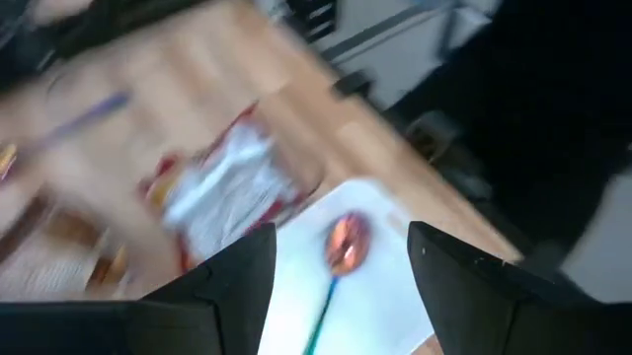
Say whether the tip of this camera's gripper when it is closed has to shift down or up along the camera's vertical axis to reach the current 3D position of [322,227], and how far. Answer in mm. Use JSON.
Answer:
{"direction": "down", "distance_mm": 28}

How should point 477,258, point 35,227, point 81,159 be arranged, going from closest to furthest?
point 477,258
point 35,227
point 81,159

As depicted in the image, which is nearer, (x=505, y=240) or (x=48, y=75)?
(x=505, y=240)

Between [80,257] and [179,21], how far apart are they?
40.1 centimetres

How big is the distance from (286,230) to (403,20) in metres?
1.90

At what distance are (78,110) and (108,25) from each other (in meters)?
0.15

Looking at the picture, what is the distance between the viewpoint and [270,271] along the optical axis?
9.3cm

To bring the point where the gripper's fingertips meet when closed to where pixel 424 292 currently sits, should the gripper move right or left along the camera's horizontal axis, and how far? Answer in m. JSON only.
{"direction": "right", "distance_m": 0.021}

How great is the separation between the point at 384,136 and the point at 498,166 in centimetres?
24.8

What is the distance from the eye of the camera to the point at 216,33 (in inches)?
19.49

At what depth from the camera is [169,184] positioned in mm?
283

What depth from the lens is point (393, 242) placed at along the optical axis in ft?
1.07

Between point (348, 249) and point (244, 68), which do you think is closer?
point (348, 249)

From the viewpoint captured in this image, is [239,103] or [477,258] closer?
[477,258]

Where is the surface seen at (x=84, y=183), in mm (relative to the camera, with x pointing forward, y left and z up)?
(371, 274, -4)

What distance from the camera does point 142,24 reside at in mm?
495

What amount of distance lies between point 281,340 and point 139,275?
0.525 ft

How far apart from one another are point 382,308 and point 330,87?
0.961 ft

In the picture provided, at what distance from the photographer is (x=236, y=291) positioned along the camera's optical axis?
6.6cm

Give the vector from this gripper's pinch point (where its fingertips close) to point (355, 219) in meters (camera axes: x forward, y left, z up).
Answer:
(0.212, -0.028, -0.020)

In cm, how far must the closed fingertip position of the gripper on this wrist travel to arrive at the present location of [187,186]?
20.1

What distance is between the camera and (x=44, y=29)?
1.500ft

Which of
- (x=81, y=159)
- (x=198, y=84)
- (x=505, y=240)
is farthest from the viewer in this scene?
(x=198, y=84)

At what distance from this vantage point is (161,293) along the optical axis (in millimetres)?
60

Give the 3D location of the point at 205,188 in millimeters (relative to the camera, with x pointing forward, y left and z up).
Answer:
(267, 94, -7)

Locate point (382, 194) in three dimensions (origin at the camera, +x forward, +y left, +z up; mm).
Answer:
(283, -57, -13)

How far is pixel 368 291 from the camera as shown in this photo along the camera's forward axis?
0.32m
